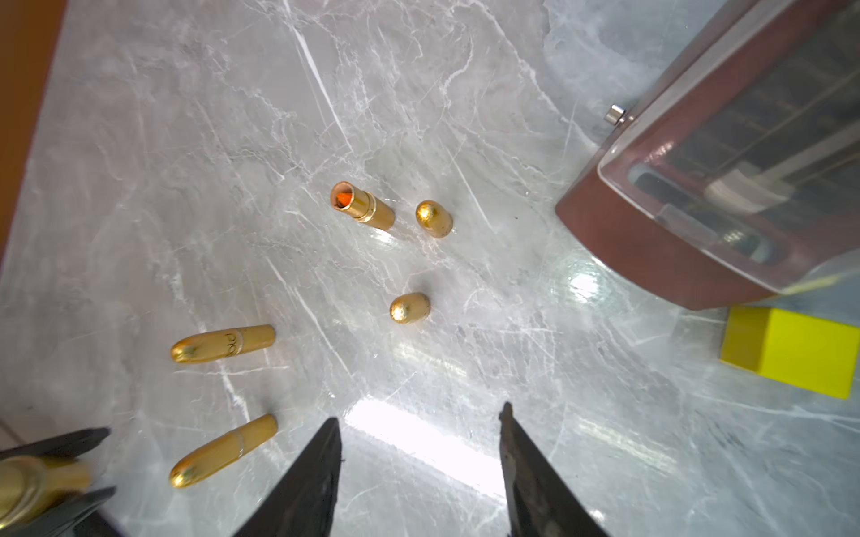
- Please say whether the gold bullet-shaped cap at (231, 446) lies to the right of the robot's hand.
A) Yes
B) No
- B)
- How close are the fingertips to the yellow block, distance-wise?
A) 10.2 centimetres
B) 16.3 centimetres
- B)
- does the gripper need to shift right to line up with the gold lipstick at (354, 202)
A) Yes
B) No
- B)
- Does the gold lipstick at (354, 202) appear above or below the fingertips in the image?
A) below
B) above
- B)
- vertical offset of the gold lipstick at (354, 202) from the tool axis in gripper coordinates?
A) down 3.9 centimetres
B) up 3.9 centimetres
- B)
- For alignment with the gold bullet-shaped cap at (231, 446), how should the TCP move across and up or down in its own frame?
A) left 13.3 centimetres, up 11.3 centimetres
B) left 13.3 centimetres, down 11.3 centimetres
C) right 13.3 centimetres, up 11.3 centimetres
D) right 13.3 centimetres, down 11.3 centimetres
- B)
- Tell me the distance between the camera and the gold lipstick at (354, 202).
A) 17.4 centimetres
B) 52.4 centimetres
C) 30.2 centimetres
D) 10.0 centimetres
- A)
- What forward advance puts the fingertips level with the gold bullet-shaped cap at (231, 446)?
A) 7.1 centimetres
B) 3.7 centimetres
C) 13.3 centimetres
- A)
